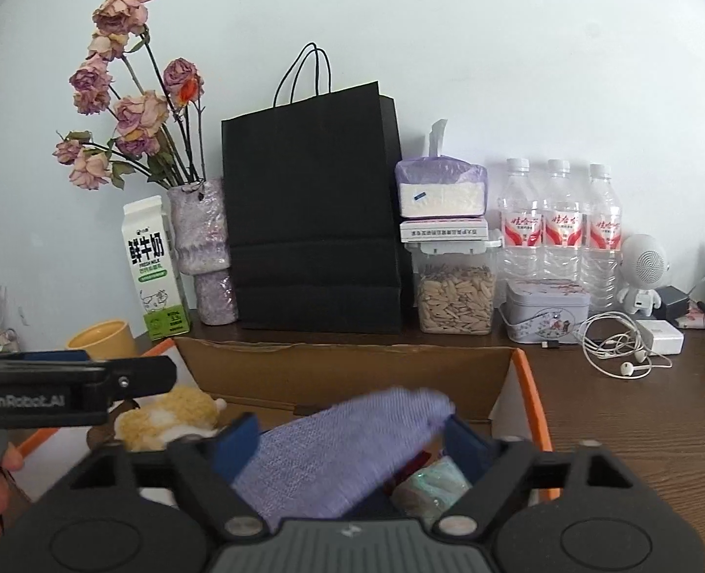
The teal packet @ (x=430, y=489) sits 14.8 cm from the camera.
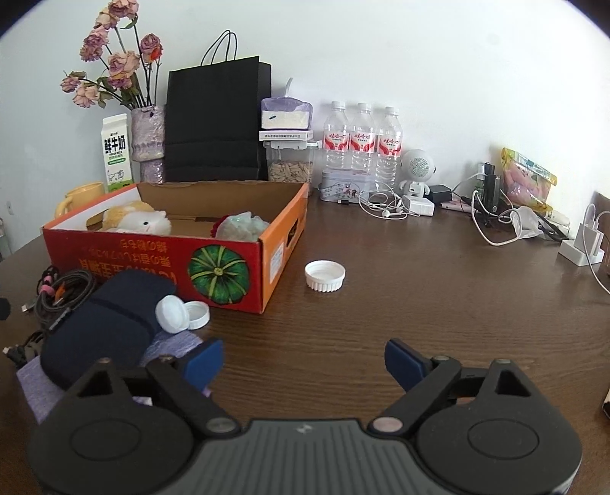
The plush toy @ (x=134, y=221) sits 33.2 cm from the camera.
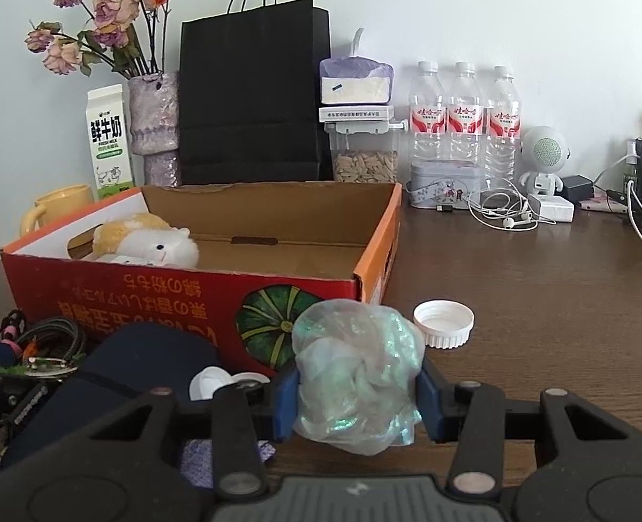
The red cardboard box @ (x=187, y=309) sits 22.6 cm from the camera.
